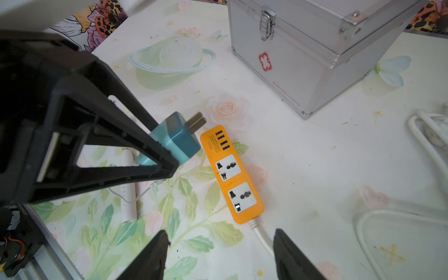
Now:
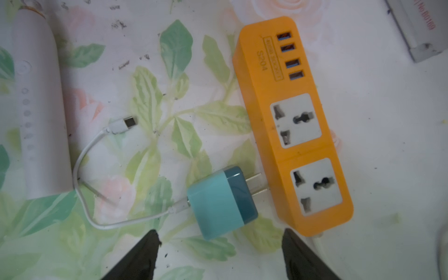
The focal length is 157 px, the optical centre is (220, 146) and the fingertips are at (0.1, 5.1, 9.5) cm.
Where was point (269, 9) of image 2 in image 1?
[219, 118]
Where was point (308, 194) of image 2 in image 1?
[238, 201]
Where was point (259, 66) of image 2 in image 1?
[209, 148]
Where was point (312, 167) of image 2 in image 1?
[238, 187]
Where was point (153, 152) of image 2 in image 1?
[170, 196]
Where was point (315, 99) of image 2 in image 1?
[236, 155]
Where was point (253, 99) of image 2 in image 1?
[210, 162]
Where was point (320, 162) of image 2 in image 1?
[242, 184]
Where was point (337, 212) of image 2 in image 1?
[255, 208]
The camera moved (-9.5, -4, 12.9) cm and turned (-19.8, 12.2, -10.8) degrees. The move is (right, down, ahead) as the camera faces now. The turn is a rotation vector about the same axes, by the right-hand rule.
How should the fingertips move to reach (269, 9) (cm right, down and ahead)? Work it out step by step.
Same point in image 1: (219, 118)
Lens distortion: small
With the camera's turn undone = (219, 118) rotated by (19.8, -12.2, 10.8) degrees = (194, 51)
Shift in x = 194 − 269 = -75 px
Pixels from centre = 194 − 220 = -26 px
Depth = (focal length × move right − pixels from centre × move ahead) ÷ shift = (157 × (-9.5) − (-26) × 12.9) ÷ (-75) = (-1491.5 − (-335.4)) ÷ (-75) = -1156.1 ÷ (-75) = 15.4 cm
Right of the camera ≈ 4.9 cm
Down from the camera ≈ -12.5 cm
From the fingertips = (right, down, depth) − fingertips = (4.9, -12.5, 15.4) − (0.1, 5.1, 9.5) = (4.8, -17.6, 5.9) cm
Would closing now pinch that exact spot? no
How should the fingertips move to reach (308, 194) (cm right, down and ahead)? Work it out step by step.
Same point in image 1: (238, 201)
Lens distortion: small
With the camera's turn undone = (238, 201) rotated by (19.8, -12.2, 10.8) degrees = (199, 144)
Shift in x = 199 − 308 = -109 px
Pixels from centre = 199 − 220 = -21 px
Depth = (focal length × move right − pixels from centre × move ahead) ÷ shift = (157 × (-9.5) − (-21) × 12.9) ÷ (-109) = (-1491.5 − (-270.9)) ÷ (-109) = -1220.6 ÷ (-109) = 11.2 cm
Right of the camera ≈ 6.3 cm
Down from the camera ≈ 3.2 cm
From the fingertips = (right, down, depth) − fingertips = (6.3, 3.2, 11.2) − (0.1, 5.1, 9.5) = (6.2, -1.9, 1.7) cm
Would closing now pinch that exact spot? no
